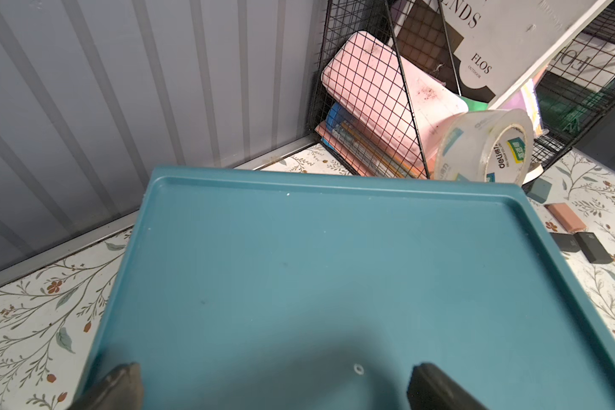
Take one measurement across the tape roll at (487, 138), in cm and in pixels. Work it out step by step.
Real size ≈ 10.0 cm
Edges: (441, 142), (526, 147)
Size in the image = √((526 − 441)² + (147 − 142)²) = 85 px
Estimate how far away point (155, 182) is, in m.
0.145
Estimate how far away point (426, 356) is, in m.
0.110
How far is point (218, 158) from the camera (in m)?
0.472
